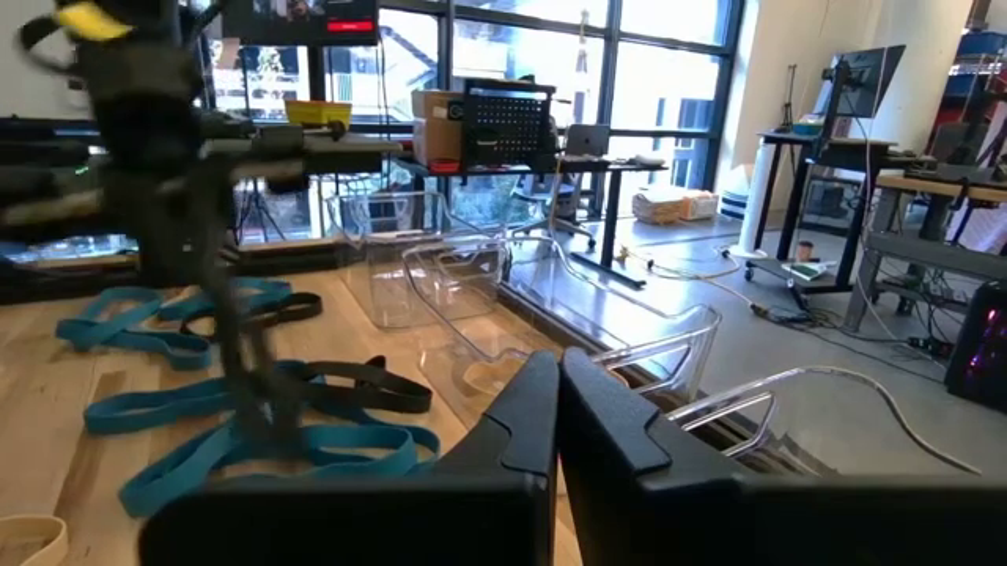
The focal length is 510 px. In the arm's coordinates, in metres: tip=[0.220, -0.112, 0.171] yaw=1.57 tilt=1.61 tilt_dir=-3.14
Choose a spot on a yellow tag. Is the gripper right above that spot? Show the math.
Yellow tag: at (92, 32)
Spot straight below the gripper: below the picture
Error right in the picture ~ -0.251 m
Error up in the picture ~ 0.211 m
Picture right, in the arm's axes = (cos(yaw), sin(yaw)) = (cos(1.57), sin(1.57)) = (0.001, 1.000)
Picture up, in the arm's axes = (-sin(yaw), cos(yaw)) = (-1.000, 0.001)
Move = error right * picture right + error up * picture up = -0.251 * (0.001, 1.000) + 0.211 * (-1.000, 0.001) = (-0.211, -0.251) m
New position = tip + move = (0.220, -0.112) + (-0.211, -0.251) = (0.009, -0.363) m
Distance to move = sqrt((-0.211)**2 + (-0.251)**2) = 0.328 m
Lined up (within 0.02 m)? 0.328 >= 0.02, so no
